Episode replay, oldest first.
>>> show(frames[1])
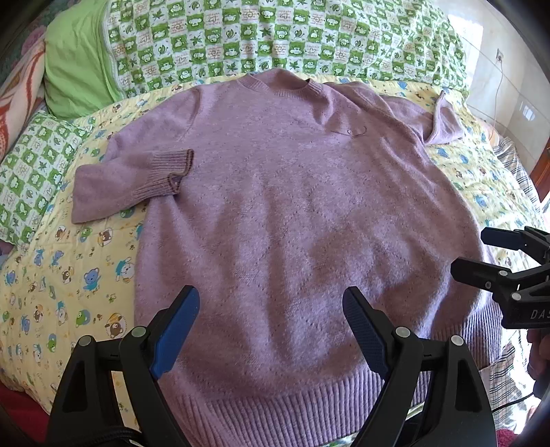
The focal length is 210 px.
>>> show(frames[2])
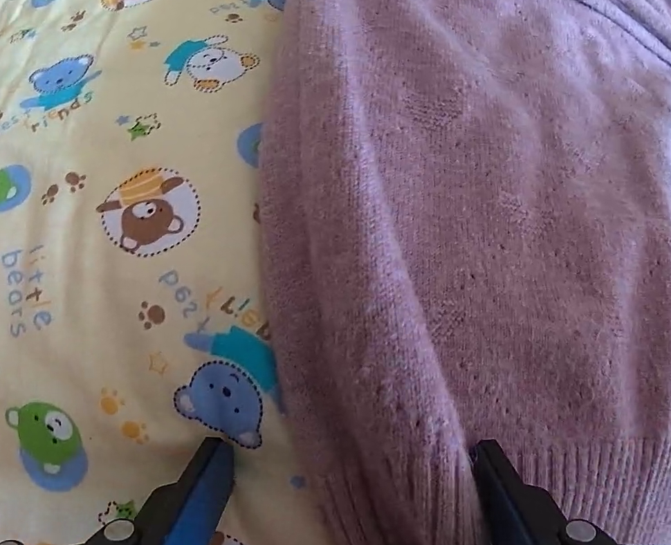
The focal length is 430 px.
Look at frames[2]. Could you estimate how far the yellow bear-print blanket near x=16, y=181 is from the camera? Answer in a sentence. The yellow bear-print blanket near x=16, y=181 sits 12.3cm from the camera.
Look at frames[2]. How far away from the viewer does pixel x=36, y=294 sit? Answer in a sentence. The distance between the lens and pixel x=36, y=294 is 11.1cm.
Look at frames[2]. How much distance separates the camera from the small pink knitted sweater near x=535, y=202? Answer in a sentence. The small pink knitted sweater near x=535, y=202 appears at a camera distance of 14.1cm.
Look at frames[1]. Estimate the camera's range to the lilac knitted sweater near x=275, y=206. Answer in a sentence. Looking through the camera, the lilac knitted sweater near x=275, y=206 is about 24.4cm away.
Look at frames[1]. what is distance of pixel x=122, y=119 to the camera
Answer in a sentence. The picture puts pixel x=122, y=119 at a depth of 37.7cm.
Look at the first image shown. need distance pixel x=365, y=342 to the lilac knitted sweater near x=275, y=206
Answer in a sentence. Measured in 3D, the distance from pixel x=365, y=342 to the lilac knitted sweater near x=275, y=206 is 18.7cm.
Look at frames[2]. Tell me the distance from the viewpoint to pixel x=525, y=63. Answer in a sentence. In camera coordinates, pixel x=525, y=63 has a depth of 17.3cm.
